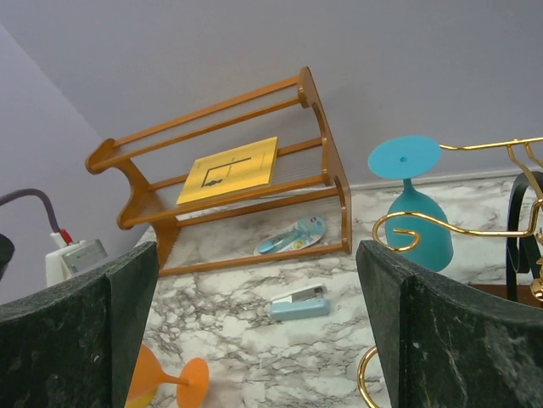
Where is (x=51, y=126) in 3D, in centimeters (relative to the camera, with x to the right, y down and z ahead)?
(-55.7, -19.9, 83.0)

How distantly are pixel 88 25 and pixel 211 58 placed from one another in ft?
0.936

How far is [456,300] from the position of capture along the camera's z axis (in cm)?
7.8

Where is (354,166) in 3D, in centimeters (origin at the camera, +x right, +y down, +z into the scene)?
(18.2, -8.8, 75.0)

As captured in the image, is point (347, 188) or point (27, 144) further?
point (27, 144)

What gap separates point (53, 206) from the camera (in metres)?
0.819

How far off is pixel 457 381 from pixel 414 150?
1.077 ft

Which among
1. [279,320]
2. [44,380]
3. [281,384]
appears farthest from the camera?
[279,320]

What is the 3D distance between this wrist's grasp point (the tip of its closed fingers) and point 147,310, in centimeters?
5.2

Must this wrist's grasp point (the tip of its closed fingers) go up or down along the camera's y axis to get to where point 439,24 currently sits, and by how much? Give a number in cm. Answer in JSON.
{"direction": "up", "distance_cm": 30.0}

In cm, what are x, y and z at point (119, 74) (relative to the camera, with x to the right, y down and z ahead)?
(-35.9, -30.6, 77.2)

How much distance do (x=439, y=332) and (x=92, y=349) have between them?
0.091 meters

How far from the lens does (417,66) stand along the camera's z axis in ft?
1.859

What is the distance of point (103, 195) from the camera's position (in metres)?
0.936

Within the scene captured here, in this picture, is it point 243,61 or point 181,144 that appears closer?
point 243,61

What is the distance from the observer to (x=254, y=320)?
61.3cm

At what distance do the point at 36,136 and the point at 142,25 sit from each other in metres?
0.385

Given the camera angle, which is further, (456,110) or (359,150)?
(359,150)

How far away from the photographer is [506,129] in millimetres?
591

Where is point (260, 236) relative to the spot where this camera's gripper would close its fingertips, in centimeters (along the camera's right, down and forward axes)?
(-2.1, 5.3, 62.4)

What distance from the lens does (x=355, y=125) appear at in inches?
26.74

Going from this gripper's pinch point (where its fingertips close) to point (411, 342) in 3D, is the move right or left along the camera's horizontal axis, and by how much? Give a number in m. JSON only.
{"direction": "right", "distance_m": 0.046}

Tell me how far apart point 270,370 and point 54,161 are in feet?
2.379

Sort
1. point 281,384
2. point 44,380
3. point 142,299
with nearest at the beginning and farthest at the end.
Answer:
point 44,380 < point 142,299 < point 281,384

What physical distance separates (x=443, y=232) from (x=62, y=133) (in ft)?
2.960

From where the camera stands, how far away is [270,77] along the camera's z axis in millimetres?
665

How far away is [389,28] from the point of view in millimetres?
540
